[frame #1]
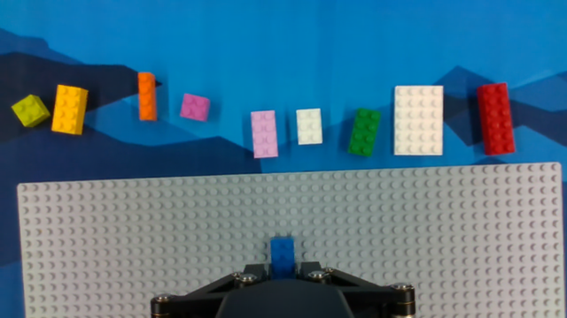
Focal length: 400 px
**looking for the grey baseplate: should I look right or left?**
right

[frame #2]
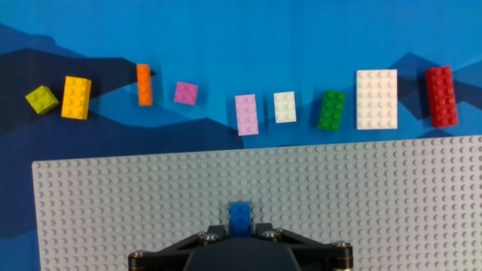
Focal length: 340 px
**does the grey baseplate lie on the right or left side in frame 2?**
right

